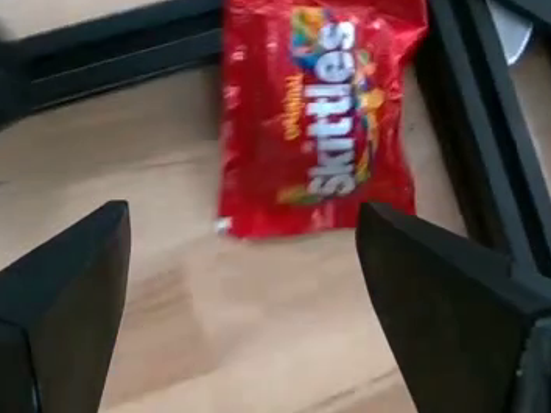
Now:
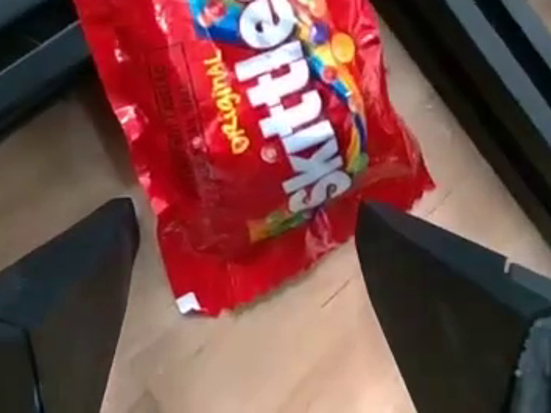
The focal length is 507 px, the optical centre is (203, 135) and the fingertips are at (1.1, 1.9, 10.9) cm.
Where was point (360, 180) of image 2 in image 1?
[361, 188]
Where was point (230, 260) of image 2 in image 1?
[260, 208]
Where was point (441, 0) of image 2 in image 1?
[458, 92]
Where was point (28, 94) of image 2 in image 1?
[175, 61]
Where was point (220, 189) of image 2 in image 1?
[269, 158]
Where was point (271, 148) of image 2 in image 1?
[309, 144]
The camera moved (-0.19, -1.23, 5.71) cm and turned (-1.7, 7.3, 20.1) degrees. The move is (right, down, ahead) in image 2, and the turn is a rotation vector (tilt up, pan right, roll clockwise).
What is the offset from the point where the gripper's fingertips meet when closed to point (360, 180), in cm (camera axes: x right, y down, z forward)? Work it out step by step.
Match in image 1: (361, 188)
Lens distortion: small
Without the rotation = (361, 188) rotated by (1.7, -7.3, -20.1) degrees = (299, 127)
Parallax in x = 299 - 360 = -61 px
Pixels from centre = 299 - 203 = 96 px
Depth = (focal length · move right - pixels from centre · move ahead) / parallax = (507 · (-0.19) - 96 · 5.71) / (-61) = (-96.33 - 548.16) / (-61) = -644.49 / (-61) = 10.6 cm
Right of the camera = (x - centre x) · depth / focal length = (360 - 203) · 10.6 / 507 = 3.3 cm
Down from the camera = (y - centre y) · depth / focal length = (180 - 135) · 10.6 / 507 = 0.9 cm
From the fingertips = (right, down, depth) - fingertips = (3.3, 0.9, 10.6) - (1.1, 1.9, 10.9) = (2.2, -1.0, -0.3) cm
Is that point where the fingertips would close? maybe
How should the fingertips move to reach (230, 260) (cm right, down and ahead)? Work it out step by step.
Match in image 1: (260, 208)
Lens distortion: small
Without the rotation = (260, 208) rotated by (1.7, -7.3, -20.1) degrees = (215, 180)
Parallax in y = 180 - 260 = -80 px
Pixels from centre = 180 - 135 = 45 px
Depth = (focal length · move down - pixels from centre · move ahead) / parallax = (507 · (-1.23) - 45 · 5.71) / (-80) = (-623.61 - 256.95) / (-80) = -880.56 / (-80) = 11.0 cm
Right of the camera = (x - centre x) · depth / focal length = (230 - 203) · 11.0 / 507 = 0.6 cm
Down from the camera = (y - centre y) · depth / focal length = (260 - 135) · 11.0 / 507 = 2.7 cm
From the fingertips = (right, down, depth) - fingertips = (0.6, 2.7, 11.0) - (1.1, 1.9, 10.9) = (-0.5, 0.8, 0.1) cm
Is that point where the fingertips would close? yes
